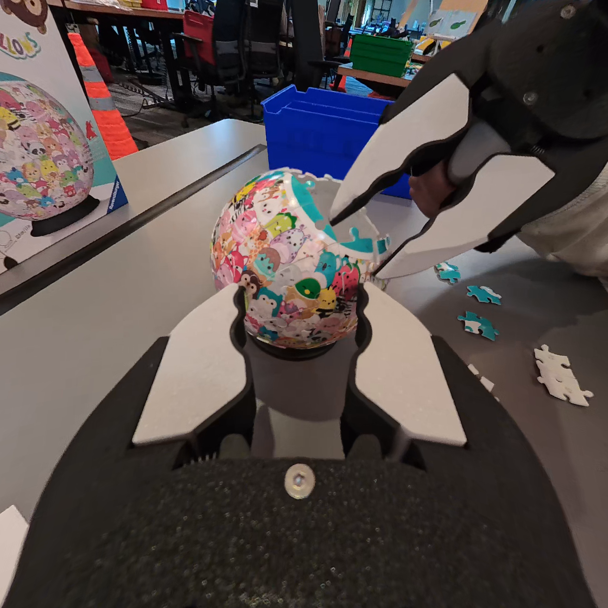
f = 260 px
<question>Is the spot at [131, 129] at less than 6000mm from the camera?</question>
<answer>yes</answer>
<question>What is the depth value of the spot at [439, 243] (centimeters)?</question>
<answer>About 12.9cm.</answer>
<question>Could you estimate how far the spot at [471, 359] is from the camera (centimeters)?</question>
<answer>It's about 23.5cm away.</answer>
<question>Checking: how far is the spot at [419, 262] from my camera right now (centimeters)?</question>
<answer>It's roughly 13.4cm from the lens.</answer>
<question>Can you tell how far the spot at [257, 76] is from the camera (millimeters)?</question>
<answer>2861mm or so.</answer>
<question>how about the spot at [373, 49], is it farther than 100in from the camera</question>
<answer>no</answer>
